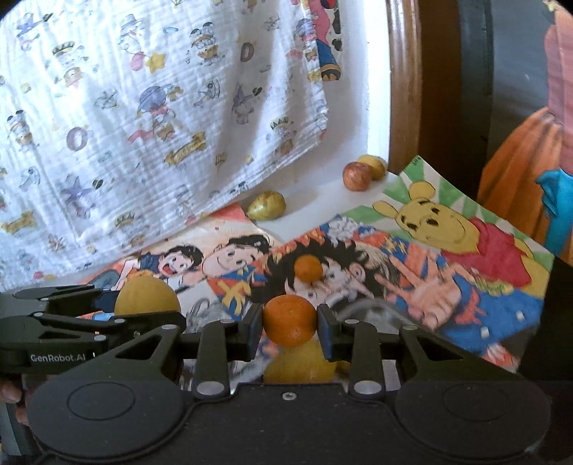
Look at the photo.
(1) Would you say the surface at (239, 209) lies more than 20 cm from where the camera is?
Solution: yes
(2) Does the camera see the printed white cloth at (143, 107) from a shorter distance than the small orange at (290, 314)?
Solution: no
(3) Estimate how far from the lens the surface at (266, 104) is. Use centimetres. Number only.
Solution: 41.0
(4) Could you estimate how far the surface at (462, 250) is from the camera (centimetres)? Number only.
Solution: 36.9
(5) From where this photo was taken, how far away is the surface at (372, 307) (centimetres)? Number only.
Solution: 30.1
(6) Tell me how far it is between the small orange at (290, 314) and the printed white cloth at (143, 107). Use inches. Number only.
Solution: 13.6
